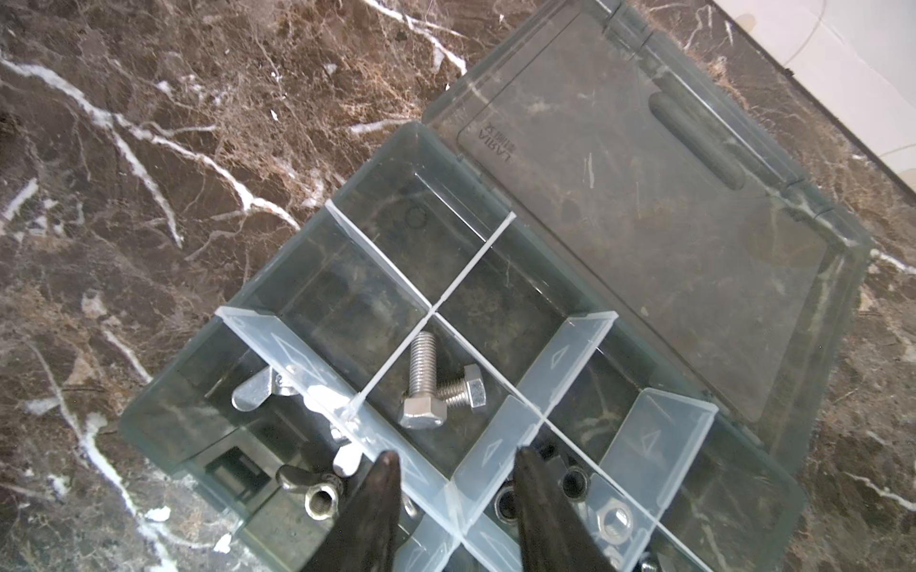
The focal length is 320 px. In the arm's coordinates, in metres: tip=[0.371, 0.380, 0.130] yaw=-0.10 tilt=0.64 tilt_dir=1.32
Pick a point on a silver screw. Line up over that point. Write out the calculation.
Silver screw: at (465, 392)
Going straight down, the gripper lands at: (439, 411)
Gap right in the image ≈ 0.017 m
Gap up in the image ≈ 0.006 m
Image right, in the arm's axes = (cos(yaw), sin(yaw)) = (cos(-0.10), sin(-0.10)) = (0.995, -0.100)
Image up, in the arm's axes = (-sin(yaw), cos(yaw)) = (0.100, 0.995)
Move = gap right * image right + gap up * image up = 0.017 * (0.995, -0.100) + 0.006 * (0.100, 0.995) = (0.018, 0.004) m
Target = tip + move = (0.371, 0.380) + (0.018, 0.004) = (0.389, 0.384) m
Length of the move = sqrt(0.018^2 + 0.004^2) = 0.018 m
Lined up to begin with (within 0.02 m)? 0.018 < 0.02, so yes
